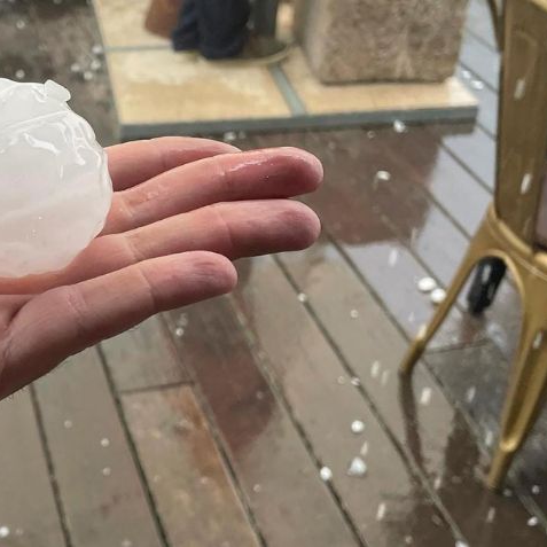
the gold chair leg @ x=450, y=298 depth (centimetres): 230.7
